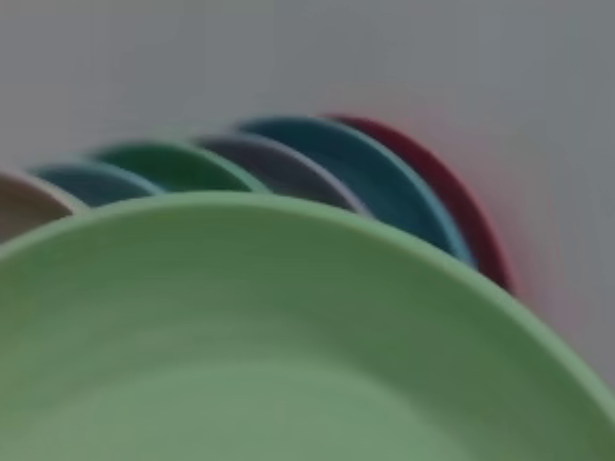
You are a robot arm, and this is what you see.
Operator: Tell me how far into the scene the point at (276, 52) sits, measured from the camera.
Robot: approximately 56.8 cm
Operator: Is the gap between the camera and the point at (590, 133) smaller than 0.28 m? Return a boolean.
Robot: false
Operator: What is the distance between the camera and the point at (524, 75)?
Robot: approximately 49.8 cm
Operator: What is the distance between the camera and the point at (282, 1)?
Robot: approximately 56.2 cm
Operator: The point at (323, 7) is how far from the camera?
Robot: approximately 54.9 cm
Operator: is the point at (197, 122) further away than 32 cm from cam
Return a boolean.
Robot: true
